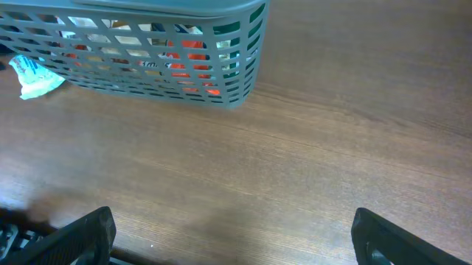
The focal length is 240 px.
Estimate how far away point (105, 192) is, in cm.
41.5
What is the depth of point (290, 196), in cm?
38.8
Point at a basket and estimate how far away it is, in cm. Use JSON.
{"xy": [171, 50], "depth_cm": 25.7}
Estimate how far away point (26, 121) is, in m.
0.477
